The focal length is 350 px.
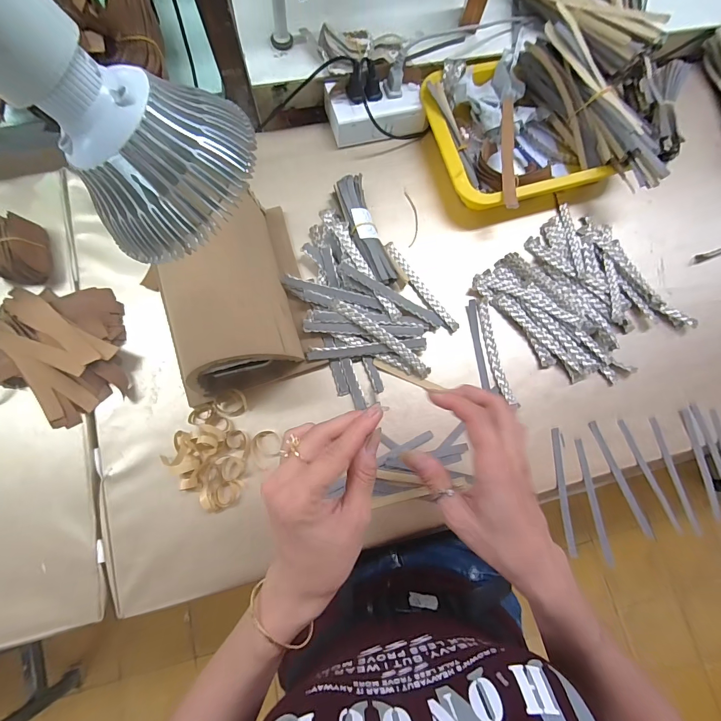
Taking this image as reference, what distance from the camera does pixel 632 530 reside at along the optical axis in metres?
1.075

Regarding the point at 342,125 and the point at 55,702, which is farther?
the point at 55,702

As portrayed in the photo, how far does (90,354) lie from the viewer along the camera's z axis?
14.58 inches

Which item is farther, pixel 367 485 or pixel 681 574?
pixel 681 574

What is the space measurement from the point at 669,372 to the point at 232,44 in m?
0.613

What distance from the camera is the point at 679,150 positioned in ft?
1.561

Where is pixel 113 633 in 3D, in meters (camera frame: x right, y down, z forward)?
(-0.633, 0.697, 0.907)

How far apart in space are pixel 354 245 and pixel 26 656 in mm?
1169

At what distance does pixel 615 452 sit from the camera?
0.408 m

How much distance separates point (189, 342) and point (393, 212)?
0.294 meters

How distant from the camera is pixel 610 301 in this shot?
42.8 centimetres

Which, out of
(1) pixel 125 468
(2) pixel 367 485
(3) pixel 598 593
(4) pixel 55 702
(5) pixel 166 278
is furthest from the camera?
(3) pixel 598 593

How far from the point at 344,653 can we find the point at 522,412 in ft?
0.960

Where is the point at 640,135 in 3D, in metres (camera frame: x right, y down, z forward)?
(0.333, -0.268, 0.422)

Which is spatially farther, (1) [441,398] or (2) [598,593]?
(2) [598,593]

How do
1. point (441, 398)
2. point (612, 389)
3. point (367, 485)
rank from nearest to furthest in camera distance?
point (367, 485), point (441, 398), point (612, 389)

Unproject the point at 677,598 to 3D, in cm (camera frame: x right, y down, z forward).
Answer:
(94.3, 70.8, 105.4)

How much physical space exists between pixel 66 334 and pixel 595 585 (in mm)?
1382

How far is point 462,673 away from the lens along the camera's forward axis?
0.736ft

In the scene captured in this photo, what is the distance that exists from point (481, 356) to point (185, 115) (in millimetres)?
366

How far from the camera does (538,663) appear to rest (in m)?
0.220

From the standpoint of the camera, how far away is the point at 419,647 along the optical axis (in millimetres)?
273

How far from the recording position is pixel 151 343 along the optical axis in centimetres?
40.7
